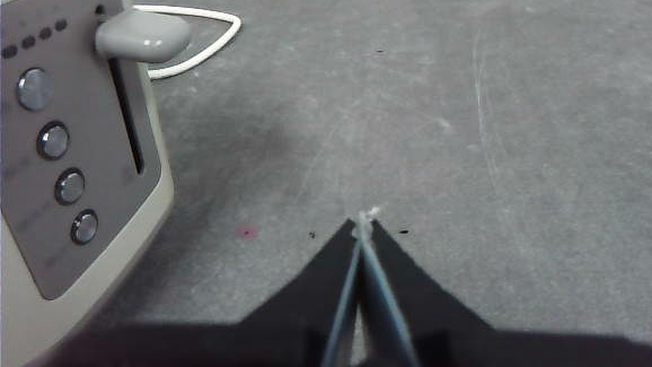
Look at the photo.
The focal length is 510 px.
Q: Tell me the sideways offset of the button at column 36, row 87 relative to the end effector.
A: left: 111 mm
Q: What's the along-axis gap between the gripper tips and the button at column 36, row 87?
A: 49 mm
